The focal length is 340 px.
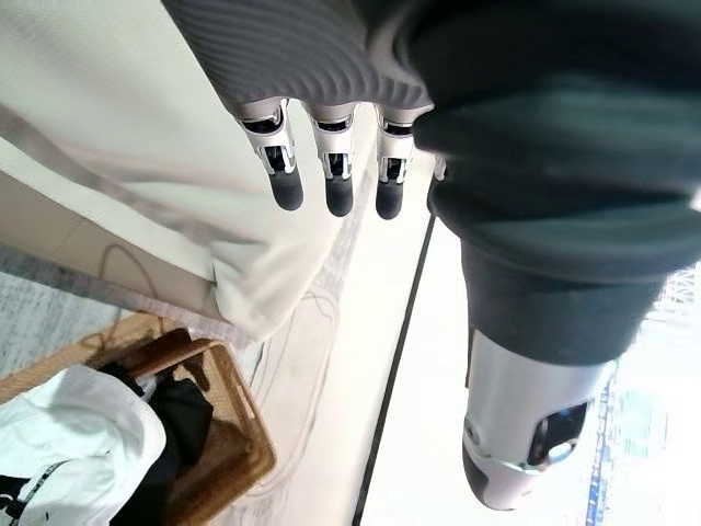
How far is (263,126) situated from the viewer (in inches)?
4.73

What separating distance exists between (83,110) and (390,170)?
0.245m

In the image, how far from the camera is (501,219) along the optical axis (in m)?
0.056

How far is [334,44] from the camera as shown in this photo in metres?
0.066

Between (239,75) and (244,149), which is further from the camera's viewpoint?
(244,149)

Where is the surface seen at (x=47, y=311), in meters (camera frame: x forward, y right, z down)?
(0.559, -0.512, 0.041)

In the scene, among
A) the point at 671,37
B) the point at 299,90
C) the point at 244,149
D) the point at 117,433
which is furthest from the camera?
the point at 117,433

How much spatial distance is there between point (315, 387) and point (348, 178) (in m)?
1.237

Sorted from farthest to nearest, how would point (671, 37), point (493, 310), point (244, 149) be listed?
point (244, 149) > point (493, 310) > point (671, 37)

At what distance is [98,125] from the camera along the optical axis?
262 millimetres

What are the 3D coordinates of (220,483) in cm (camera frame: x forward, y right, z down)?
(63.3, -25.8, 36.1)

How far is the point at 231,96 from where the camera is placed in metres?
0.094

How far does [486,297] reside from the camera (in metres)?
0.064

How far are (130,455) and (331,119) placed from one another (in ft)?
1.603

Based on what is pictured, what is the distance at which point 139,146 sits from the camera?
0.286m

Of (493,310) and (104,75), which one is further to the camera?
(104,75)

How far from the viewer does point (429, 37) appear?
52mm

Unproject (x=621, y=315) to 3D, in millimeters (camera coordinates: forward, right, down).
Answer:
(55, 41, 5)

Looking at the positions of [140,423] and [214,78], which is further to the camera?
[140,423]

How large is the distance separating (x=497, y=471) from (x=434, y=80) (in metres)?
0.078

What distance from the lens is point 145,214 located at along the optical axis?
376mm

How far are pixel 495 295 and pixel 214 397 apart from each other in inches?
27.30
